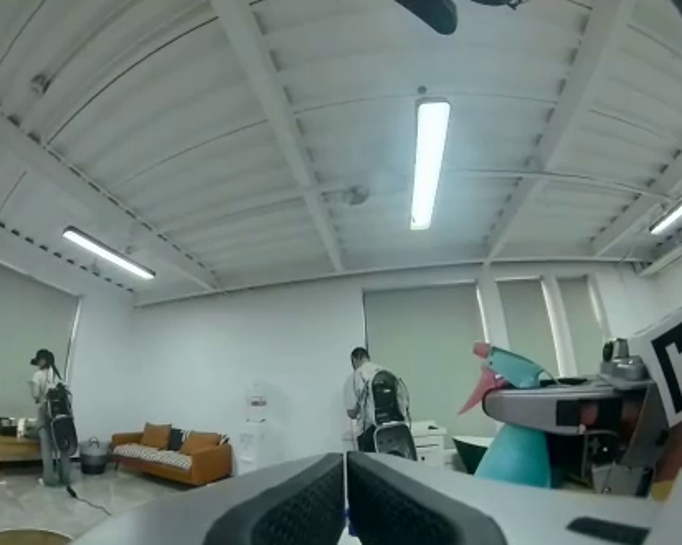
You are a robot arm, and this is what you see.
(1) Camera distance of the bottle at pixel (x=520, y=453)?
Solution: 0.12 meters
(2) Camera distance of the spot at (x=468, y=251)?
Solution: 2.93 meters
(3) Camera distance of the spot at (x=390, y=316)?
Solution: 3.04 meters
